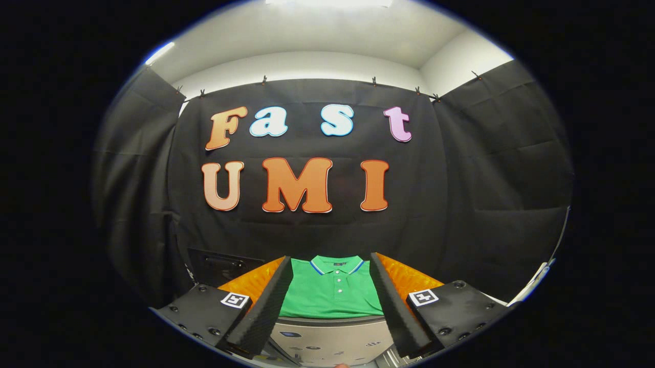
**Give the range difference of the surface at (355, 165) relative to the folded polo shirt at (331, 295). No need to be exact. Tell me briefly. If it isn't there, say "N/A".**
It's 578 mm deeper.

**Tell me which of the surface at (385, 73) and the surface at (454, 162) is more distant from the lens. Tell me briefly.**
The surface at (385, 73) sits farther back.

